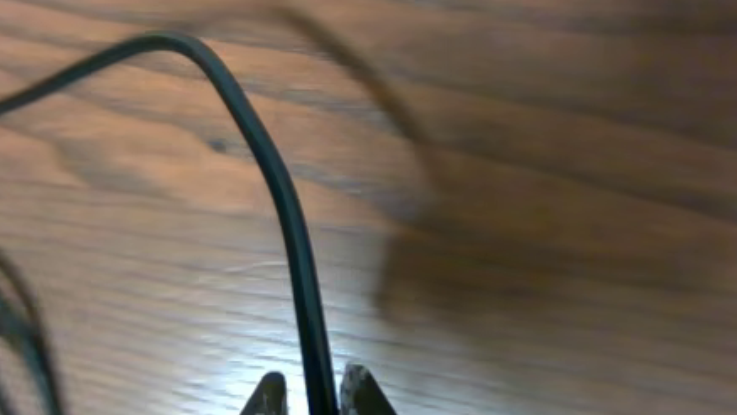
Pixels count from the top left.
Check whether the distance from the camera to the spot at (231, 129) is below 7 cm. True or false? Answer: false
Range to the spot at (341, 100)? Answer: 13.8 cm from the camera.
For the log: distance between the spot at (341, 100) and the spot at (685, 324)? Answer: Close to 9.2 cm.
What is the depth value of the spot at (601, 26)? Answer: Close to 13.1 cm.
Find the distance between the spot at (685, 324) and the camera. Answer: 12.6 cm from the camera.
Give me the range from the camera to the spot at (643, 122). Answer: 12.9 cm.
